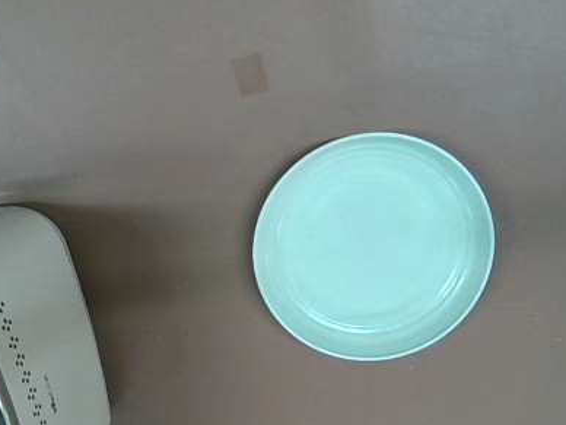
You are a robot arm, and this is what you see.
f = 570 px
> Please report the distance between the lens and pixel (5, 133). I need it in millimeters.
around 470 millimeters
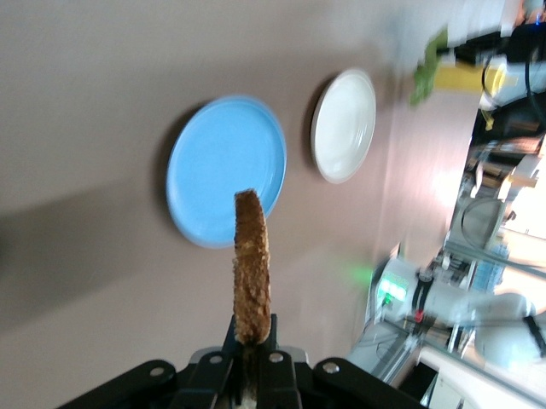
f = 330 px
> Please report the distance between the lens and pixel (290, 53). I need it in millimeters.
around 495 millimeters
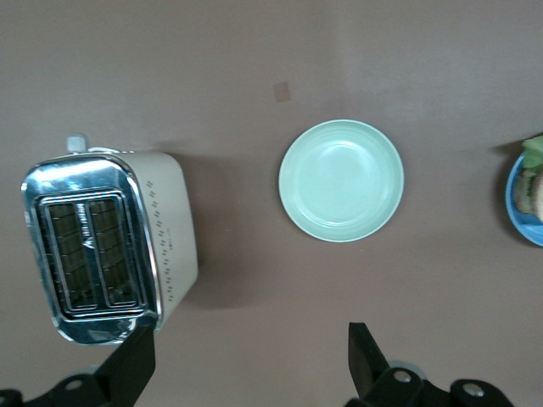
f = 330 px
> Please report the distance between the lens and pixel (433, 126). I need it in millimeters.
around 530 millimeters
